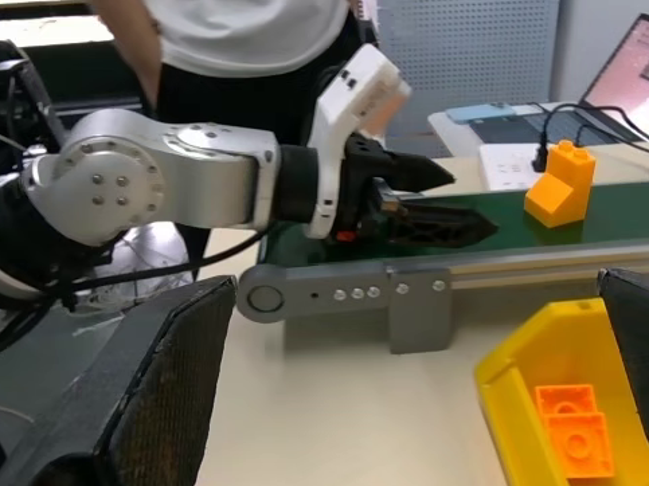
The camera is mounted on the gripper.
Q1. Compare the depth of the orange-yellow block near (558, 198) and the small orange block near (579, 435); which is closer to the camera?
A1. Of the small orange block near (579, 435) and the orange-yellow block near (558, 198), the one nearer the lens is the small orange block.

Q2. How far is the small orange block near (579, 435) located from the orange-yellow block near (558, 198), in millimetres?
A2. The segment joining the small orange block near (579, 435) and the orange-yellow block near (558, 198) has a length of 156 mm.

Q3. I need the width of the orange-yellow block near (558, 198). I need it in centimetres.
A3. To fit around the orange-yellow block near (558, 198), the fingers should spread 3.5 cm.

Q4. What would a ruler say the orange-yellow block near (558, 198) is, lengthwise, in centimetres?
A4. Based on the photo, the length of the orange-yellow block near (558, 198) is estimated at 5.4 cm.

